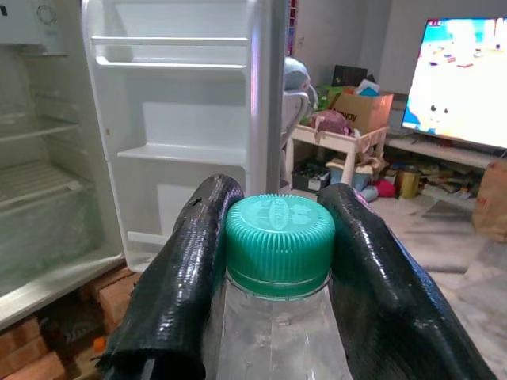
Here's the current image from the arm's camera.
Jaw opening for the green cap at (279, 235)?
Answer:
2.7 centimeters
